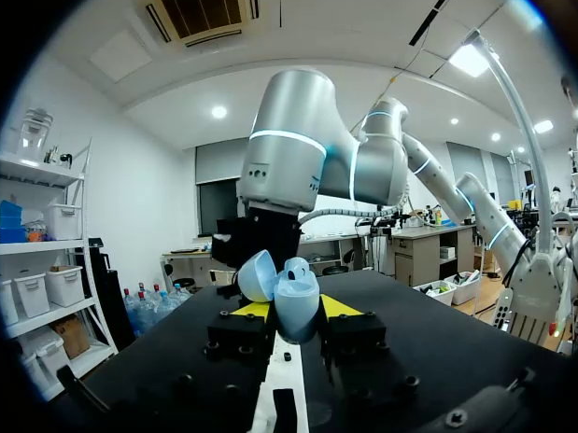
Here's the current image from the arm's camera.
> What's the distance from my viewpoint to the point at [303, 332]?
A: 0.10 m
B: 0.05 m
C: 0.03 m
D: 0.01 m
A
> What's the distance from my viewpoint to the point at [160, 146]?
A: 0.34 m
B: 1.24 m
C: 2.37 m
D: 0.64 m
C
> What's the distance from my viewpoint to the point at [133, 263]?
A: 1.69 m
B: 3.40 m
A
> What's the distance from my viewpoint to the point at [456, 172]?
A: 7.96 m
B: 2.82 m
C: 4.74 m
B
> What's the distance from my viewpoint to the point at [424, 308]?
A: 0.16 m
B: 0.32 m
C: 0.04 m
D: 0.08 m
B
